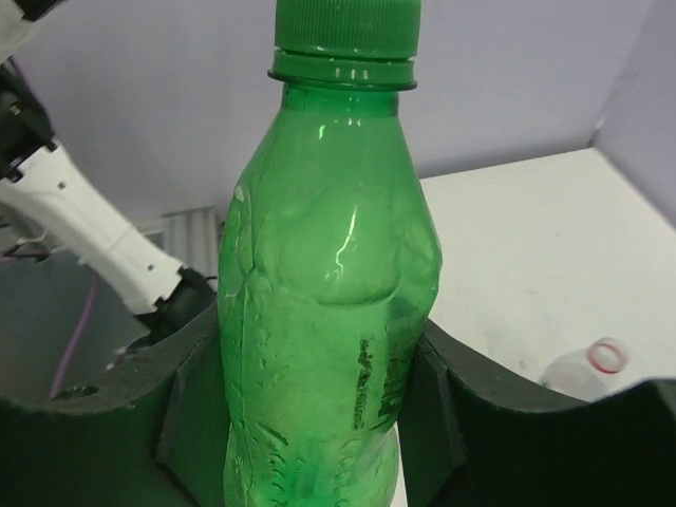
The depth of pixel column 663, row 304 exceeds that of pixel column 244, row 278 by 56.3cm.
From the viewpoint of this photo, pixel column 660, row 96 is 73.7cm away.
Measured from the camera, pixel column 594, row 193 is 81.9cm away.
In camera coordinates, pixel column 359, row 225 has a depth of 9.4cm.
